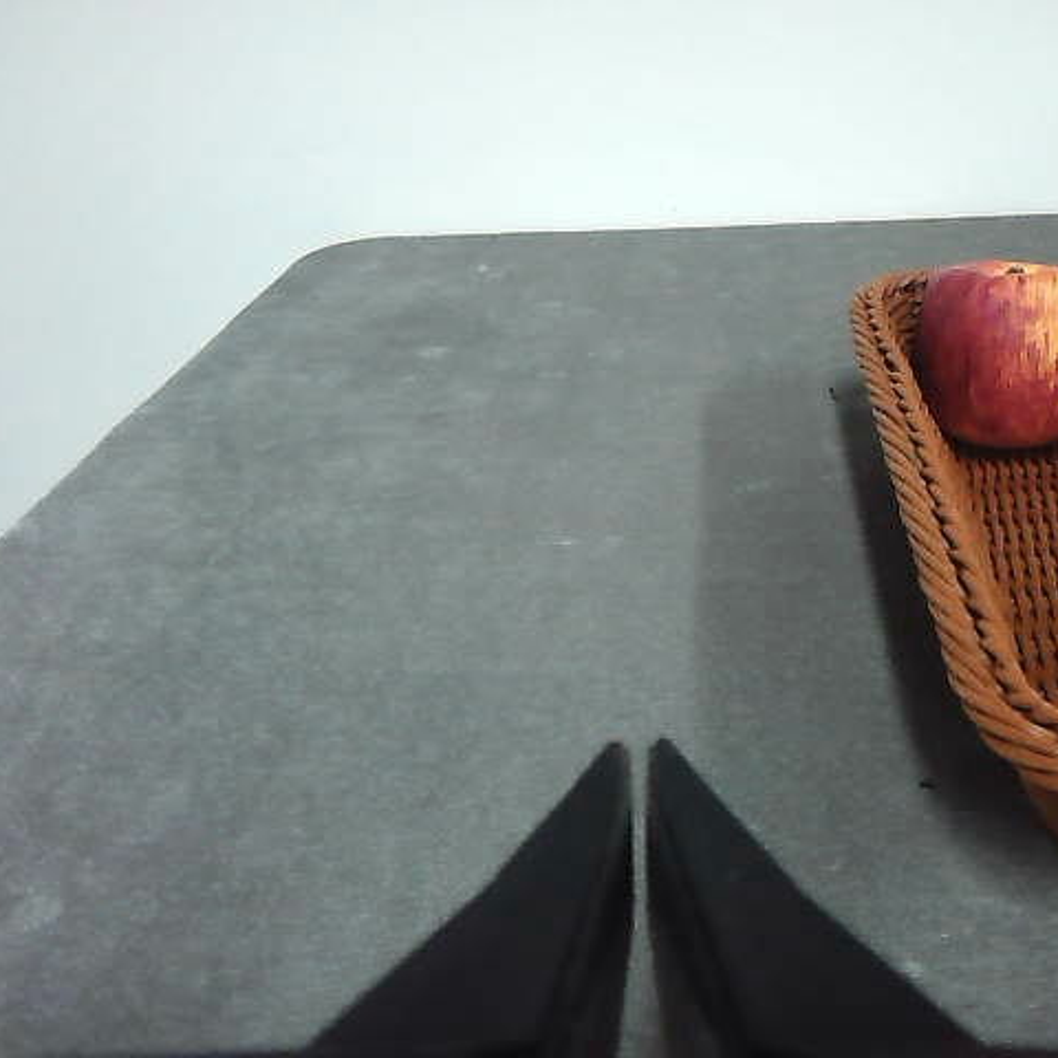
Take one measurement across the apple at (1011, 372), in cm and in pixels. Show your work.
Actual size ≈ 6.7 cm
Edges: (1011, 263), (1011, 446)
Size in pixels = 446 - 263 = 183 px
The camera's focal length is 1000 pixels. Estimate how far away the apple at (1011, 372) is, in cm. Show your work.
Depth = focal length · actual size / size in pixels = 1000 · 6.7 / 183 = 36.6 cm
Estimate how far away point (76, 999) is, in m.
0.227
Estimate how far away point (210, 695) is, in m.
0.313
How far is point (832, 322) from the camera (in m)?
0.550
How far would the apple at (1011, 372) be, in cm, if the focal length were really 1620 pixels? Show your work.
Depth = focal length · actual size / size in pixels = 1620 · 6.7 / 183 = 59.3 cm
